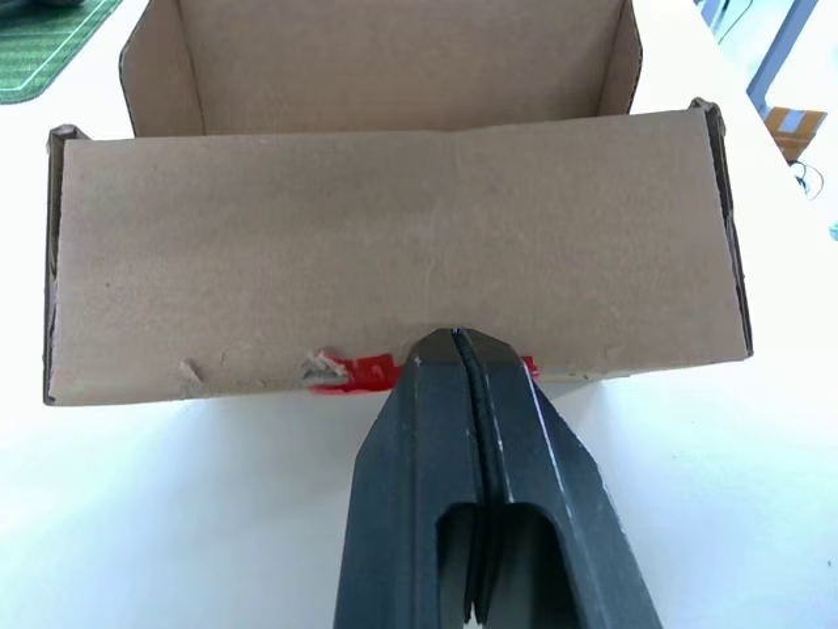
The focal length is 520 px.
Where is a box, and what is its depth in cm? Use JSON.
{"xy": [354, 177], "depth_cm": 11.0}
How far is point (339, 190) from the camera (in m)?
0.109
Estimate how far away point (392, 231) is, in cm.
10.8
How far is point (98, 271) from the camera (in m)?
0.104
